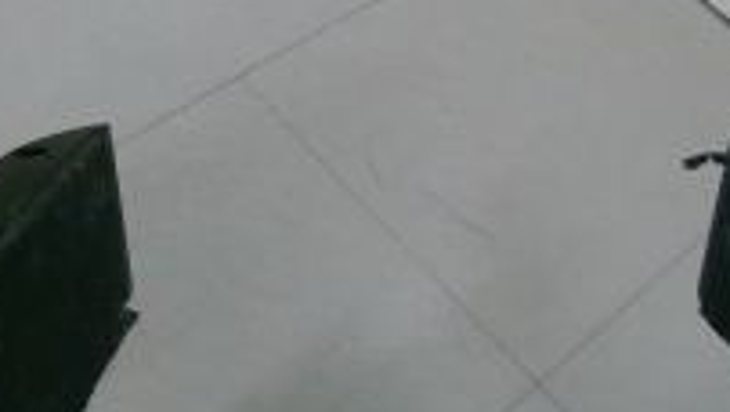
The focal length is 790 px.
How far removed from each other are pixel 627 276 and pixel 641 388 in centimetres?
2.3

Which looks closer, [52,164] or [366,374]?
[52,164]

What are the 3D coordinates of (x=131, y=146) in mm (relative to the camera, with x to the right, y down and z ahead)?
(-48, -12, 163)

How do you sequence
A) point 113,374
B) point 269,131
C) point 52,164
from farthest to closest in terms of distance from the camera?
point 269,131, point 113,374, point 52,164

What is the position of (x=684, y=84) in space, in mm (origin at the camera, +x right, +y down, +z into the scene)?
(73, -27, 180)

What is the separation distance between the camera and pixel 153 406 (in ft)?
0.436

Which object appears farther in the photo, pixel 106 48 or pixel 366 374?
pixel 106 48

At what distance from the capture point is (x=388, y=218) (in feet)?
0.514

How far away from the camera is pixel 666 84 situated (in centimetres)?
18.0

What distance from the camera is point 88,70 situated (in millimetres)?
174

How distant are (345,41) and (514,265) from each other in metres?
0.067

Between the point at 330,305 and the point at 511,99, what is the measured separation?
2.54 inches

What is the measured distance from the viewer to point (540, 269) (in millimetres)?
152

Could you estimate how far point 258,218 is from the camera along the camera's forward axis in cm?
15.5

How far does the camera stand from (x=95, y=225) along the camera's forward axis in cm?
9.5

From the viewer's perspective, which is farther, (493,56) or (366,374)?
(493,56)

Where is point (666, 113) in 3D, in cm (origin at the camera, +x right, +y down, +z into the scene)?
(6.7, -2.0, 17.5)

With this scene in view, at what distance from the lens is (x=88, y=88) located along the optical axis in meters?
0.171

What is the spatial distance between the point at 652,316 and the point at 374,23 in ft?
0.299

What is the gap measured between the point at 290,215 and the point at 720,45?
111 millimetres

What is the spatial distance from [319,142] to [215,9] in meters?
0.046

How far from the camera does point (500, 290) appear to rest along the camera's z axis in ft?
0.488

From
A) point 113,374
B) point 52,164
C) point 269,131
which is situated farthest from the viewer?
point 269,131
